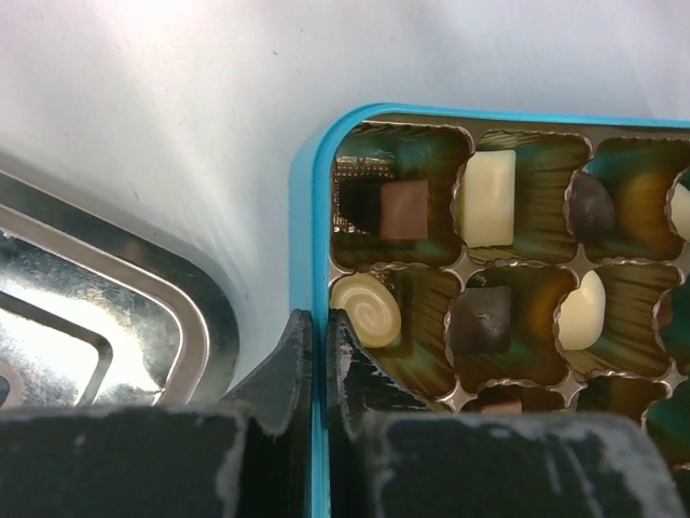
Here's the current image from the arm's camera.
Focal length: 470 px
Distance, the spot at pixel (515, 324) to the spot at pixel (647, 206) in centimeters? 6.8cm.
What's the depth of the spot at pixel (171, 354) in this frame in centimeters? 17.4cm.
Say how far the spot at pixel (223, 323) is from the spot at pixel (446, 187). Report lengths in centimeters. 9.5cm.
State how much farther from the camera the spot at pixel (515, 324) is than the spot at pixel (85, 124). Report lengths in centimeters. 3.0cm.
